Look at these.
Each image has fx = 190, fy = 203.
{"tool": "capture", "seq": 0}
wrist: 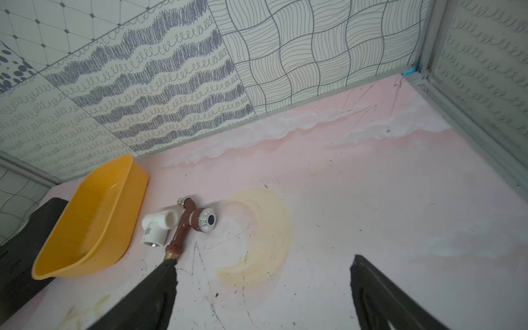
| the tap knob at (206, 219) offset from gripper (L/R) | left 9 cm |
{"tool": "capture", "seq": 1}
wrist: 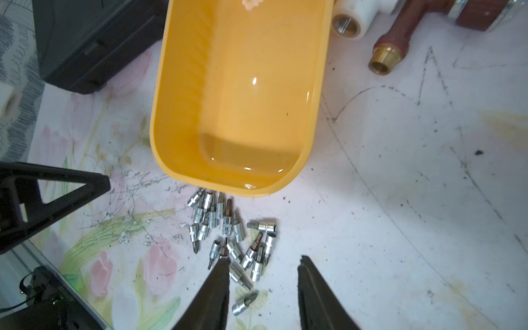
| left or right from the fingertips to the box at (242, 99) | left |
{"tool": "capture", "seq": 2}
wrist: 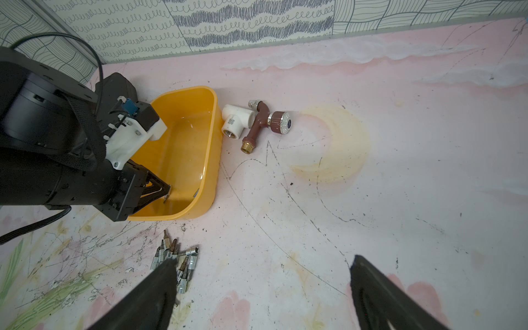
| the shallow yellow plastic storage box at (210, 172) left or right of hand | left |
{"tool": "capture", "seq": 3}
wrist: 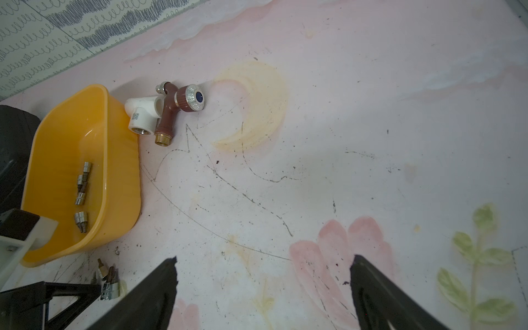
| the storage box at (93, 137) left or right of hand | left |
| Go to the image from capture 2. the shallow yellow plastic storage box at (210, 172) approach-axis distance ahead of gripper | 20 cm |
